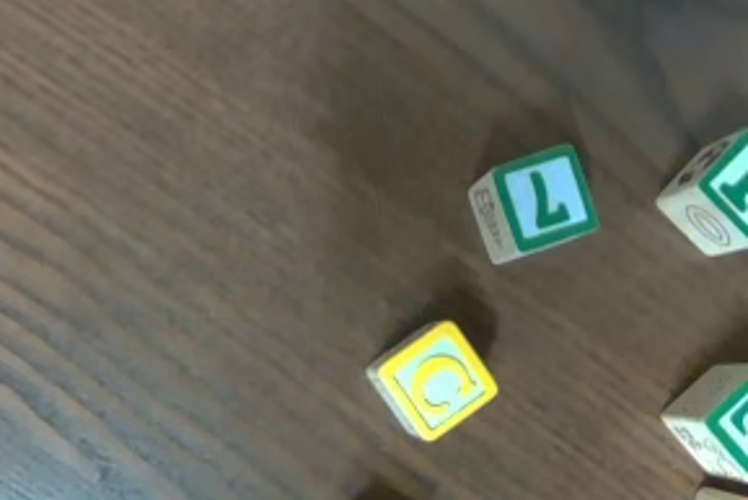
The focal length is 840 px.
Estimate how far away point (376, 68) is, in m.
0.308
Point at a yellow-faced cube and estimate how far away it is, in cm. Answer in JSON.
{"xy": [433, 379], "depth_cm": 27.5}
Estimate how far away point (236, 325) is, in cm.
30.1
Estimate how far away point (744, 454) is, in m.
0.280
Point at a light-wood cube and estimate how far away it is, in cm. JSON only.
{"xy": [738, 190], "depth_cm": 28.4}
